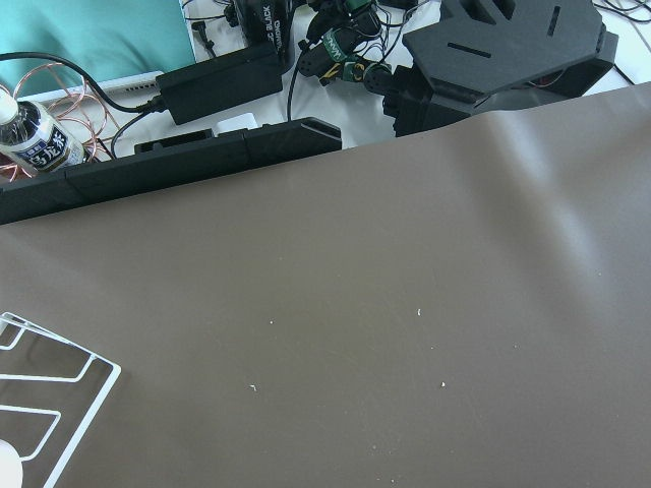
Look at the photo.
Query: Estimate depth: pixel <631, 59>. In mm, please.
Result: 721 millimetres
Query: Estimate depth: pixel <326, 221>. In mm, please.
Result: 508 millimetres
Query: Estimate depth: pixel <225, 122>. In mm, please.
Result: 648 millimetres
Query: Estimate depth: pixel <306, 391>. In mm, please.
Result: 442 millimetres
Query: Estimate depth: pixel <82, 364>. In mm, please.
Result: 453 millimetres
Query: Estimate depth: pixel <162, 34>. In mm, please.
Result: 614 millimetres
